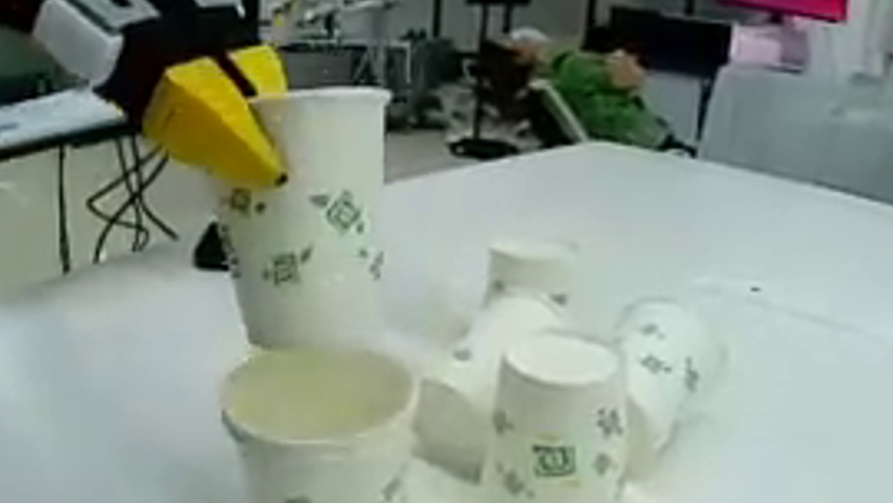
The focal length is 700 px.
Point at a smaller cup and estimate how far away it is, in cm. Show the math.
Position in the image: (534, 269)
Opposite edges: (491, 267), (577, 277)
Size in pixels = √((577 - 491)² + (277 - 267)²) = 87 px
Real size ≈ 5.2 cm
Depth = focal length · real size / size in pixels = 700 · 5.2 / 87 = 41.8 cm
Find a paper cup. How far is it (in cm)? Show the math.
Position in the image: (557, 451)
Opposite edges: (490, 441), (625, 448)
Size in pixels = √((625 - 490)² + (448 - 441)²) = 135 px
Real size ≈ 5.8 cm
Depth = focal length · real size / size in pixels = 700 · 5.8 / 135 = 30.1 cm
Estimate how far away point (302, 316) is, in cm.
22.4
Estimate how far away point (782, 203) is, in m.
1.011
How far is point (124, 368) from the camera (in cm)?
41.2
